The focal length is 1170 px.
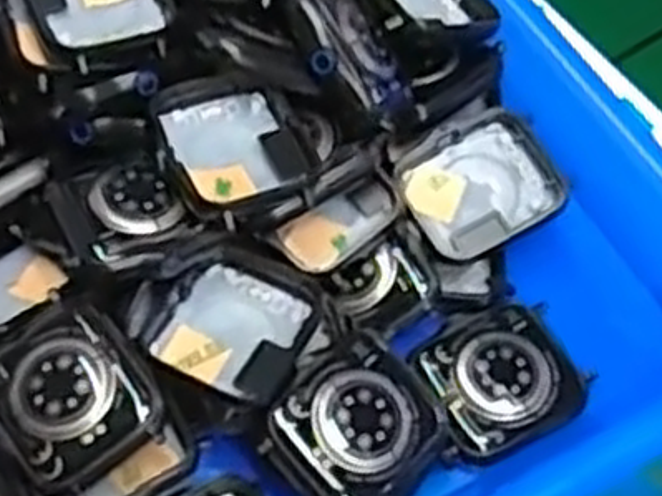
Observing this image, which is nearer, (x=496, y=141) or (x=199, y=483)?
(x=199, y=483)

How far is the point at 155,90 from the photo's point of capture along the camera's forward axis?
31.0 cm

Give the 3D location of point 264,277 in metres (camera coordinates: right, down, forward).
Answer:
(-0.018, 0.008, 0.312)

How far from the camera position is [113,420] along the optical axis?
0.27 metres

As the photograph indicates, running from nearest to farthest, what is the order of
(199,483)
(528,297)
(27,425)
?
1. (27,425)
2. (199,483)
3. (528,297)

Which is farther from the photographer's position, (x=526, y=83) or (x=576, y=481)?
(x=526, y=83)

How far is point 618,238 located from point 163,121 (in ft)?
0.44

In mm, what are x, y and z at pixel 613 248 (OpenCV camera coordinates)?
(81, 0, 344)

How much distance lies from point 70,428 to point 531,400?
12.3 centimetres

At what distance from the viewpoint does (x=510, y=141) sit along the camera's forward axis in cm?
34.4

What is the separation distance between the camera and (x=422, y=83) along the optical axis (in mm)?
349

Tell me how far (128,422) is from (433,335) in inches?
3.67

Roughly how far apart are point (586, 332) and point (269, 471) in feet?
0.32

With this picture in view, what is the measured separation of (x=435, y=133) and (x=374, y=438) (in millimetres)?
98

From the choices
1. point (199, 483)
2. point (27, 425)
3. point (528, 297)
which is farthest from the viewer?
point (528, 297)

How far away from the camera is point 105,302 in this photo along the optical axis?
29.4 cm

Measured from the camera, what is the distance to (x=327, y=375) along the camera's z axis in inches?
11.49

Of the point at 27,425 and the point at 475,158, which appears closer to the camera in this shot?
the point at 27,425

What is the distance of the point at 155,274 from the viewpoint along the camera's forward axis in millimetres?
292

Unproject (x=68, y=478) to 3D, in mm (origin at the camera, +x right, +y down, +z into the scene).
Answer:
(-61, 54, 269)

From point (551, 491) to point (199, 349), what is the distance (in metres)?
0.09

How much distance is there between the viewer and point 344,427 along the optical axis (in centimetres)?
28.7

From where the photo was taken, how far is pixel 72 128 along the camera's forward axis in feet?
1.03
